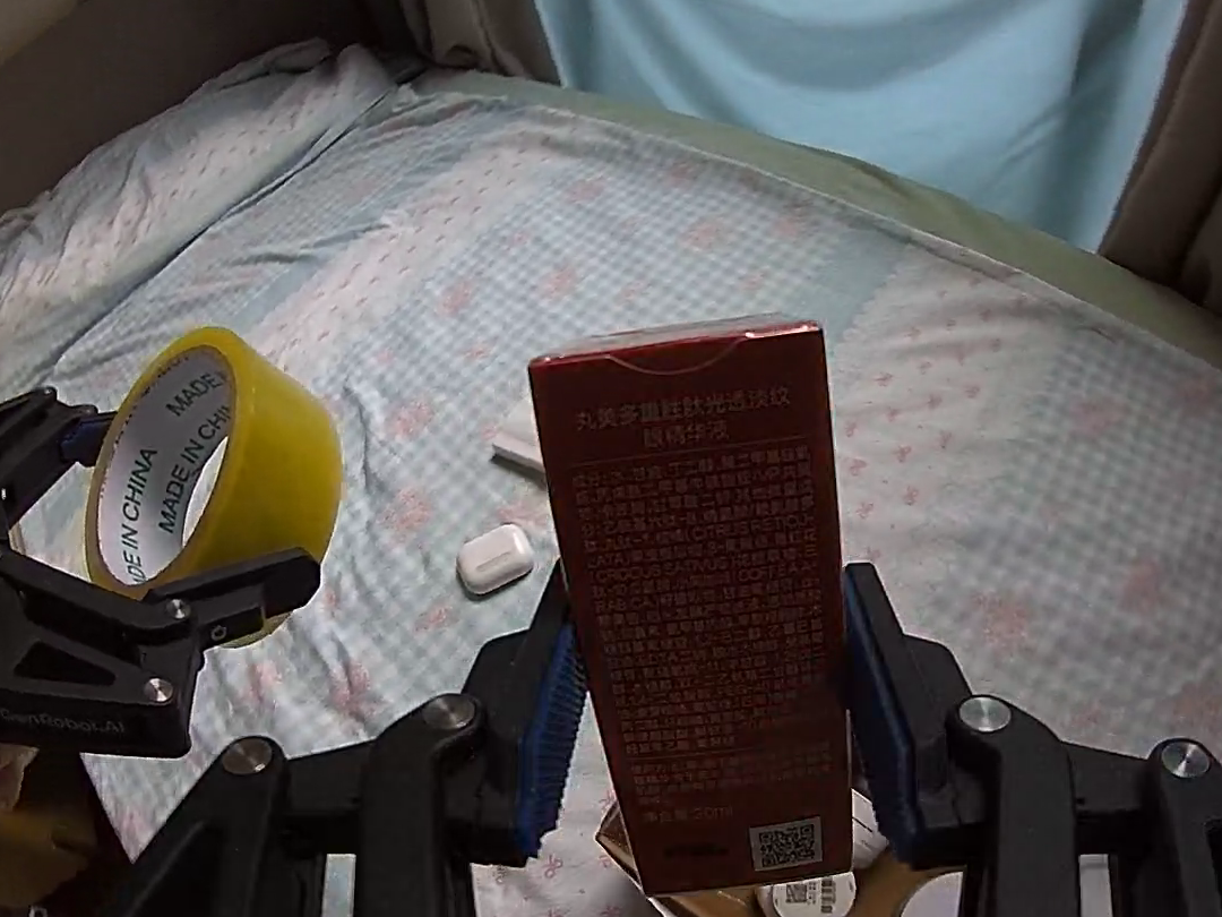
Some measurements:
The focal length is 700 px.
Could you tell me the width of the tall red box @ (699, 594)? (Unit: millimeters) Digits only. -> 39
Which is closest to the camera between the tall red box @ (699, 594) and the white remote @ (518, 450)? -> tall red box
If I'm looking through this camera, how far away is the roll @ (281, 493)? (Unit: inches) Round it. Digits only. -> 6
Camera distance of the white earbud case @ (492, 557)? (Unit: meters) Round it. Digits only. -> 0.50
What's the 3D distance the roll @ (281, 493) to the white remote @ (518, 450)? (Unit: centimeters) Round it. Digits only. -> 41
